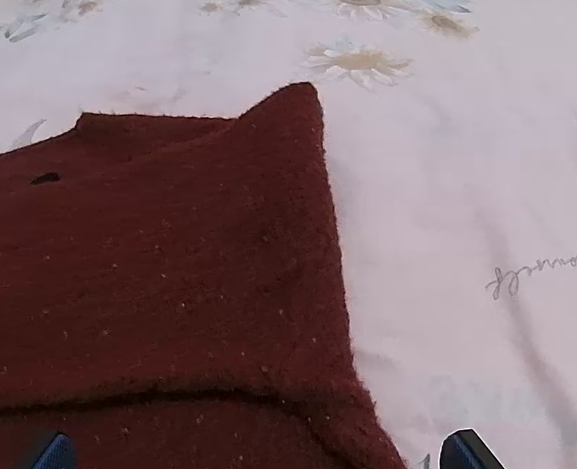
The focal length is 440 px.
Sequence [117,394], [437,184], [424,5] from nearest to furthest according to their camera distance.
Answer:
[117,394]
[437,184]
[424,5]

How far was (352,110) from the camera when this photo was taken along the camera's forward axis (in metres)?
0.29

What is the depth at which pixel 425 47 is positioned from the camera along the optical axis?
0.35 meters

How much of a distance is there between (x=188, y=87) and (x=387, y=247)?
207 mm

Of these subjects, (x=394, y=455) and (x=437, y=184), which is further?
(x=437, y=184)

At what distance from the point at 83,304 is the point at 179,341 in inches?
2.27

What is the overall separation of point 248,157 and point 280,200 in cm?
3.7

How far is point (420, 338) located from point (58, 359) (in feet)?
0.56

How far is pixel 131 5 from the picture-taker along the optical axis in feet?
1.59

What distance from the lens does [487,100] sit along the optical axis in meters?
0.30

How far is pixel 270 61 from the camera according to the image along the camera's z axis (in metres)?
0.34

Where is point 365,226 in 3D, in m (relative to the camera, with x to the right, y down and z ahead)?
(0.041, -0.005, 0.231)

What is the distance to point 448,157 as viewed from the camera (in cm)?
26.2

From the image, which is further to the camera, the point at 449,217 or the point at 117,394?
the point at 449,217

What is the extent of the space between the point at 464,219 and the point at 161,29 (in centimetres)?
35.6

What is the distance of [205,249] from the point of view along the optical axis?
0.698 feet

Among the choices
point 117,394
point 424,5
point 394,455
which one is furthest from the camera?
point 424,5

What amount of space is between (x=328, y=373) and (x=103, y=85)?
12.46 inches

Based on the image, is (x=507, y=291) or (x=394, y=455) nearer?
(x=394, y=455)

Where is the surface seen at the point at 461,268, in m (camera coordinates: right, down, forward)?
(0.088, 0.015, 0.212)

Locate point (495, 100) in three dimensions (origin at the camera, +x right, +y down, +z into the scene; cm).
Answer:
(15.8, -10.8, 30.2)

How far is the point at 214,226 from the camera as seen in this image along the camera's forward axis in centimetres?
22.0

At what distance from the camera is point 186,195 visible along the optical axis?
0.773 ft
